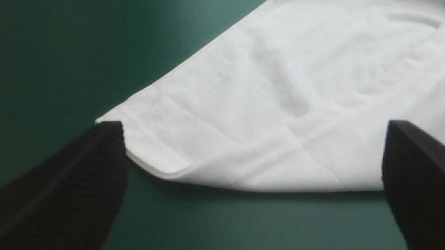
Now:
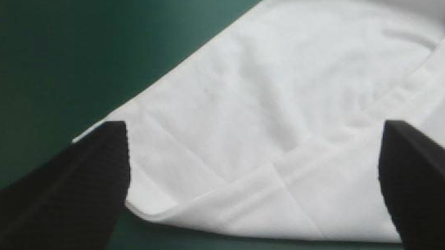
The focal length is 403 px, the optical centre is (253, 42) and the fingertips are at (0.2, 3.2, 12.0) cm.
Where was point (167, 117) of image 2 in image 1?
[184, 98]
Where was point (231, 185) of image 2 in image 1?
[248, 144]
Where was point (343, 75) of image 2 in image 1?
[351, 54]
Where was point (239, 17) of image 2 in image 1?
[248, 14]
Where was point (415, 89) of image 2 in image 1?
[423, 59]
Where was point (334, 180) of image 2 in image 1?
[349, 138]
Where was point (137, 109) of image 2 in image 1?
[155, 92]
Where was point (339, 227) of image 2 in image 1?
[359, 177]
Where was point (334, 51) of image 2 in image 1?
[342, 35]
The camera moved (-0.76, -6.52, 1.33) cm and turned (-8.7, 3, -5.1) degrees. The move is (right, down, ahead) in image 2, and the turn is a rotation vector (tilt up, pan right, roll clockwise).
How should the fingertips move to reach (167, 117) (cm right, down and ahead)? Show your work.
In image 1: (184, 98)
Lens distortion: small
Without the rotation = (184, 98) rotated by (8.7, -3, 5.1) degrees = (161, 29)
Disparity in y = 29 - 117 = -88 px
Pixels from centre = 29 - 42 = -13 px
Depth = (focal length * move down - pixels from centre * move ahead) / disparity = (403 * (-6.52) - (-13) * 1.33) / (-88) = (-2627.56 - (-17.29)) / (-88) = -2610.27 / (-88) = 29.7 cm
Right of the camera = (x - centre x) * depth / focal length = (167 - 253) * 29.7 / 403 = -6.3 cm
Down from the camera = (y - centre y) * depth / focal length = (117 - 42) * 29.7 / 403 = 5.5 cm
From the fingertips = (right, down, depth) - fingertips = (-6.3, 5.5, 29.7) - (0.2, 3.2, 12.0) = (-6.5, 2.3, 17.7) cm
Would the fingertips close on that exact spot? no
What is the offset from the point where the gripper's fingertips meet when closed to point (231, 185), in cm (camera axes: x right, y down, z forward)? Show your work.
In image 1: (248, 144)
Lens distortion: small
Without the rotation = (248, 144) rotated by (8.7, -3, 5.1) degrees = (221, 79)
Disparity in y = 79 - 185 = -106 px
Pixels from centre = 79 - 42 = 37 px
Depth = (focal length * move down - pixels from centre * move ahead) / disparity = (403 * (-6.52) - 37 * 1.33) / (-106) = (-2627.56 - 49.21) / (-106) = -2676.77 / (-106) = 25.3 cm
Right of the camera = (x - centre x) * depth / focal length = (231 - 253) * 25.3 / 403 = -1.4 cm
Down from the camera = (y - centre y) * depth / focal length = (185 - 42) * 25.3 / 403 = 9.0 cm
From the fingertips = (right, down, depth) - fingertips = (-1.4, 9.0, 25.3) - (0.2, 3.2, 12.0) = (-1.6, 5.8, 13.3) cm
Would the fingertips close on that exact spot? no
